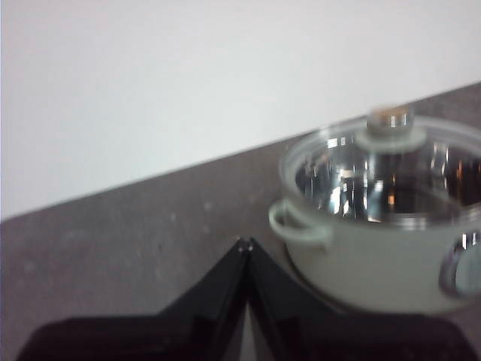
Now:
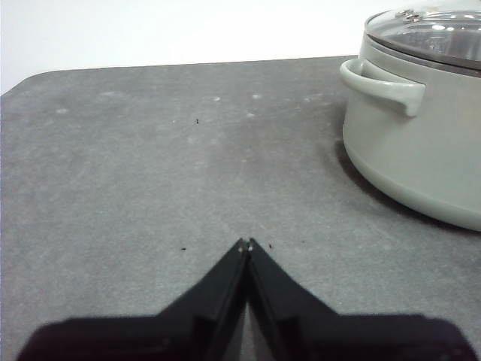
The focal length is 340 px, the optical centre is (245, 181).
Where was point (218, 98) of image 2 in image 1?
[174, 216]
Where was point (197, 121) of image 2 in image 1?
[160, 248]
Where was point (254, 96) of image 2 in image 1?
[206, 206]
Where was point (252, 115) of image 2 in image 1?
[208, 229]
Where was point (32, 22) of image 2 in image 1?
out of view
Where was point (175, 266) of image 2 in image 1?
out of view
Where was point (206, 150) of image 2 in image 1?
[174, 282]
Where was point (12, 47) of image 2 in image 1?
out of view
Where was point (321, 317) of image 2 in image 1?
on the gripper
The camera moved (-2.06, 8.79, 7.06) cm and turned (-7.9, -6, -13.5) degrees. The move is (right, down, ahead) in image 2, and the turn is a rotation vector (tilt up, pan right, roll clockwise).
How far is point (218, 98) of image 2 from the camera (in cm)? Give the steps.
Match in image 1: (174, 216)
Lens distortion: small
With the camera's turn undone = (174, 216) rotated by (7.9, 6, 13.5) degrees = (210, 156)
Shift in y = 156 - 98 = 58 px
Pixels from centre = 156 - 181 = -25 px
Depth = (focal length · move down - pixels from centre · move ahead) / shift = (340 · 8.79 - (-25) · 7.06) / 58 = (2988.6 - (-176.5)) / 58 = 3165.1 / 58 = 54.6 cm
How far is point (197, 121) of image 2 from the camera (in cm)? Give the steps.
Match in image 1: (160, 248)
Lens distortion: small
With the camera's turn undone = (160, 248) rotated by (7.9, 6, 13.5) degrees = (190, 183)
Shift in y = 183 - 121 = 62 px
Pixels from centre = 183 - 181 = 2 px
Depth = (focal length · move down - pixels from centre · move ahead) / shift = (340 · 8.79 - 2 · 7.06) / 62 = (2988.6 - 14.12) / 62 = 2974.48 / 62 = 48.0 cm
